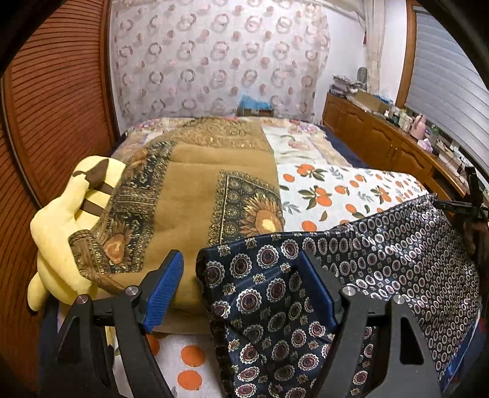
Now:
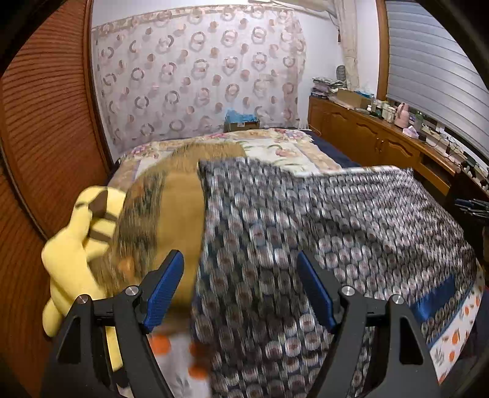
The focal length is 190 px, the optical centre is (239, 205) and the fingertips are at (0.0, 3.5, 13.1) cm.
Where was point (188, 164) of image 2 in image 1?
[200, 135]
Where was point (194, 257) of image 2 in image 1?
[197, 248]
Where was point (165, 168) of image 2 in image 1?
[174, 138]
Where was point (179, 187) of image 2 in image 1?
[189, 158]
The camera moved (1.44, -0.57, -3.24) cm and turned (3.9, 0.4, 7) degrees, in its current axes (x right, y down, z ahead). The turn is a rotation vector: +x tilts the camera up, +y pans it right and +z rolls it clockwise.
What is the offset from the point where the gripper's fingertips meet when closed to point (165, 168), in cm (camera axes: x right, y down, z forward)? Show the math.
Match in image 1: (174, 138)
Lens distortion: small
With the camera's turn undone = (174, 138) rotated by (-3.9, -0.4, -7) degrees = (167, 160)
Parallax in y = 160 − 168 = -8 px, too small to triangulate
Depth ≈ 24.7 cm
Right of the camera ≈ -10.3 cm
Down from the camera ≈ -5.2 cm
From the fingertips = (right, down, depth) − fingertips = (-10.3, -5.2, 24.7) − (0.0, 3.5, 13.1) = (-10.3, -8.7, 11.6) cm
Between the fingers? no
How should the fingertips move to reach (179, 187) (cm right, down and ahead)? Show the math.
Match in image 1: (189, 158)
Lens distortion: small
With the camera's turn undone = (189, 158) rotated by (-3.9, -0.4, -7) degrees = (184, 178)
Parallax in y = 178 − 187 = -9 px, too small to triangulate
Depth ≈ 21.6 cm
Right of the camera ≈ -7.1 cm
Down from the camera ≈ -2.2 cm
From the fingertips = (right, down, depth) − fingertips = (-7.1, -2.2, 21.6) − (0.0, 3.5, 13.1) = (-7.1, -5.7, 8.5) cm
Between the fingers? no
